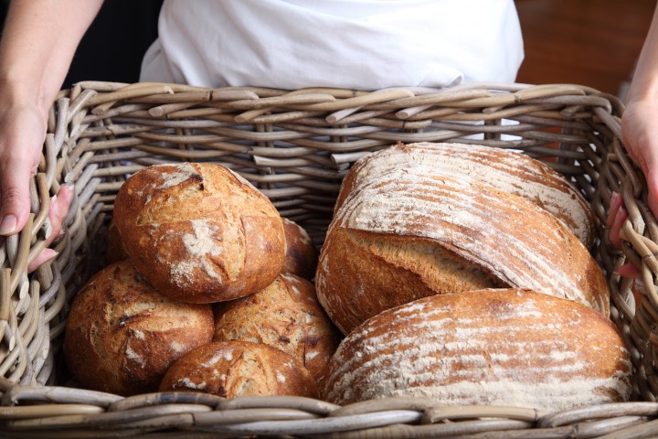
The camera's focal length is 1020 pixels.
> Depth comparison between the crusty bread roll seen at <483, 352> and point <217, 103>: which is farther? Format: JSON
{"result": "point <217, 103>"}
> distance camera point <156, 240>
[cm] Format: JSON
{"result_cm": 100.7}
> what's the real distance point <2, 281> to the crusty bread roll seen at <483, 352>
[cm] Format: JSON
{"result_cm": 44.0}
